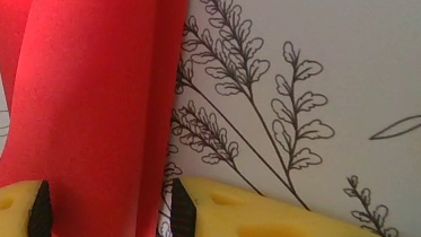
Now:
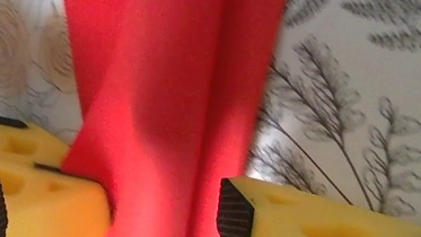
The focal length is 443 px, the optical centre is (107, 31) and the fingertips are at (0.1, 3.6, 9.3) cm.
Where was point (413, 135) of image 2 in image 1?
[315, 78]
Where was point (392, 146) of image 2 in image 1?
[296, 92]
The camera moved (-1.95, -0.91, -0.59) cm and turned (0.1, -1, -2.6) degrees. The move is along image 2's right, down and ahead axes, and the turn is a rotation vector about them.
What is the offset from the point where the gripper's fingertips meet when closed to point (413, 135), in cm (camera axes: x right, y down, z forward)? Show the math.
In image 1: (315, 78)
Lens distortion: small
Corrected for the turn = (315, 78) rotated by (-0.1, 1, 2.6) degrees = (322, 89)
Disparity in x = 322 - 413 = -91 px
Pixels from centre = 322 - 107 = 215 px
Depth = (focal length * move right - pixels from centre * move ahead) / disparity = (443 * (-1.95) - 215 * (-0.59)) / (-91) = (-863.85 - (-126.85)) / (-91) = -737 / (-91) = 8.1 cm
Right of the camera = (x - centre x) * depth / focal length = (413 - 107) * 8.1 / 443 = 5.6 cm
Down from the camera = (y - centre y) * depth / focal length = (135 - 31) * 8.1 / 443 = 1.9 cm
Offset = (right, down, depth) - fingertips = (5.6, 1.9, 8.1) - (0.1, 3.6, 9.3) = (5.5, -1.7, -1.2) cm
Between the fingers? no
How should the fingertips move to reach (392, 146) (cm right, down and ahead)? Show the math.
In image 1: (296, 92)
Lens distortion: small
Corrected for the turn = (296, 92) rotated by (-0.1, 1, 2.6) degrees = (302, 102)
Disparity in x = 302 - 392 = -90 px
Pixels from centre = 302 - 107 = 195 px
Depth = (focal length * move right - pixels from centre * move ahead) / disparity = (443 * (-1.95) - 195 * (-0.59)) / (-90) = (-863.85 - (-115.05)) / (-90) = -748.8 / (-90) = 8.3 cm
Right of the camera = (x - centre x) * depth / focal length = (392 - 107) * 8.3 / 443 = 5.3 cm
Down from the camera = (y - centre y) * depth / focal length = (146 - 31) * 8.3 / 443 = 2.2 cm
Offset = (right, down, depth) - fingertips = (5.3, 2.2, 8.3) - (0.1, 3.6, 9.3) = (5.2, -1.4, -1.0) cm
Between the fingers? no
